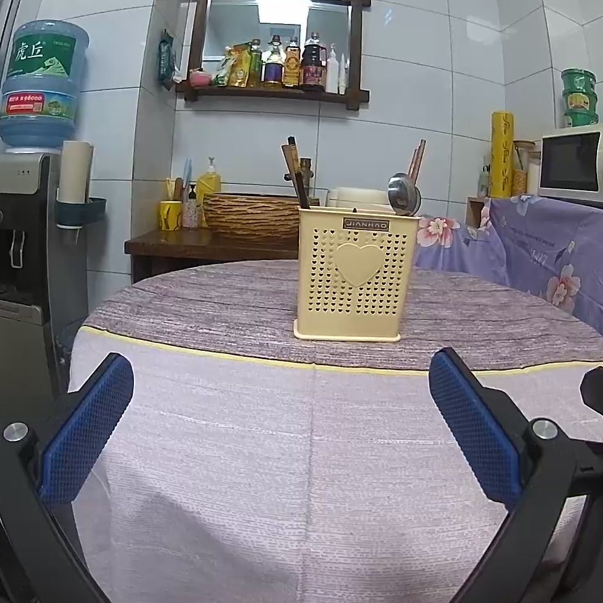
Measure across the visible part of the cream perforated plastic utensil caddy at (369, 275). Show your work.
Actual size ~ 13.0 cm
Edges: (298, 272), (409, 278)
Apparent size = sqrt((409 - 298)**2 + (278 - 272)**2) = 111 px
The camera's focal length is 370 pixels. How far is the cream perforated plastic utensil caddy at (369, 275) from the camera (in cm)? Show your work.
Depth = focal length * actual size / apparent size = 370 * 13.0 / 111 = 43.3 cm
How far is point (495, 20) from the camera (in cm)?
130.8
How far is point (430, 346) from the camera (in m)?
0.409
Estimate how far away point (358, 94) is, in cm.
133.8
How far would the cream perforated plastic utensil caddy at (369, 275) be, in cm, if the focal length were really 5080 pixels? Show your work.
Depth = focal length * actual size / apparent size = 5080 * 13.0 / 111 = 595.0 cm
